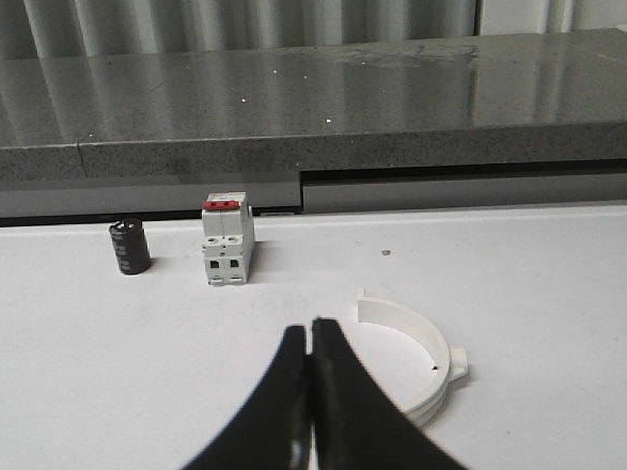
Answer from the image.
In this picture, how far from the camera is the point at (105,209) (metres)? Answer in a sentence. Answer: The distance between the camera and the point at (105,209) comes out to 0.608 meters.
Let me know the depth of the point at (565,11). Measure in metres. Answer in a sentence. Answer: Measured from the camera, the point at (565,11) is 1.027 meters away.
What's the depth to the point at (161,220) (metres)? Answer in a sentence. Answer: The point at (161,220) has a depth from the camera of 0.613 meters.
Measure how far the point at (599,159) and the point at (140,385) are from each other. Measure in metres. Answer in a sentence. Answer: Measured point to point, the point at (599,159) and the point at (140,385) are 0.489 meters apart.
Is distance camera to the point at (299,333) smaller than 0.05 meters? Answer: No.
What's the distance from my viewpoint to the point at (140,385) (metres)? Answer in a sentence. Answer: From the viewpoint of this photo, the point at (140,385) is 0.377 meters away.
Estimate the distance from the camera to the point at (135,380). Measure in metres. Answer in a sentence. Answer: The z-distance from the camera to the point at (135,380) is 0.381 meters.
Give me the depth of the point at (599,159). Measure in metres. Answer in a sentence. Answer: The camera is separated from the point at (599,159) by 0.550 meters.
